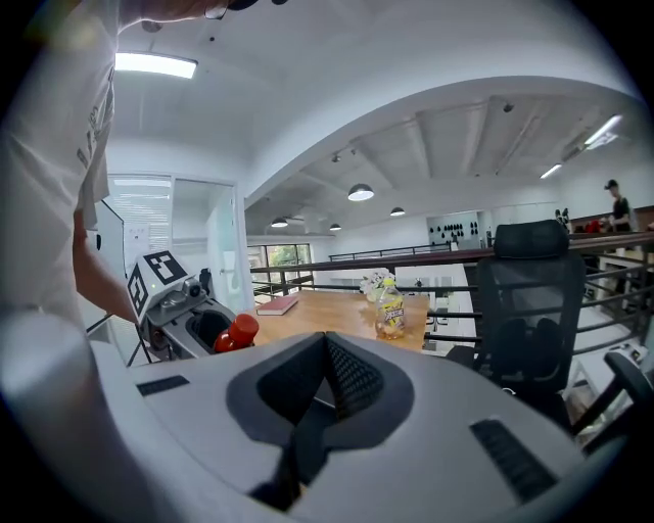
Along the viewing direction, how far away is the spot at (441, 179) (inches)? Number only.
169.1
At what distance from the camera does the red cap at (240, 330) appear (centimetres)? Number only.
14.5
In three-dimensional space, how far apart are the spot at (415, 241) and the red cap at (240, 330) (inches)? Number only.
261.3
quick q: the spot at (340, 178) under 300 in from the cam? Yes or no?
yes
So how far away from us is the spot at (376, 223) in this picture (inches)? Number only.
252.3
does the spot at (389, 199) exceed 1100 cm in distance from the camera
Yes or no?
no
